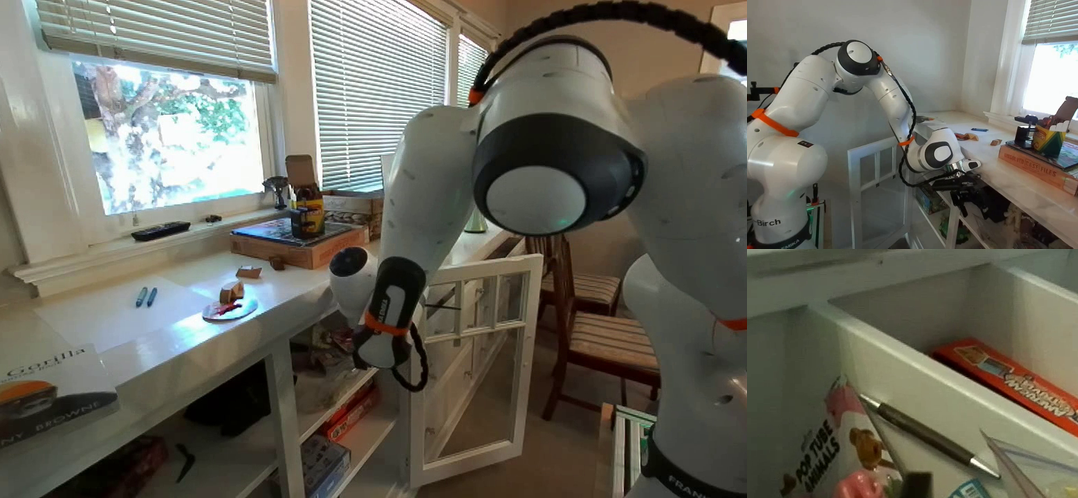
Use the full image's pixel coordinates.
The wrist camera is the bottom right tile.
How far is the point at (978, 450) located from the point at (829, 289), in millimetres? 195
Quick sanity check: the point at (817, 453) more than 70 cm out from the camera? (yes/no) no
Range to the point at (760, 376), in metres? 0.523
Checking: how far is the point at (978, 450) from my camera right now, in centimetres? 42.2
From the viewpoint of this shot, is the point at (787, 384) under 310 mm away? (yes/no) no
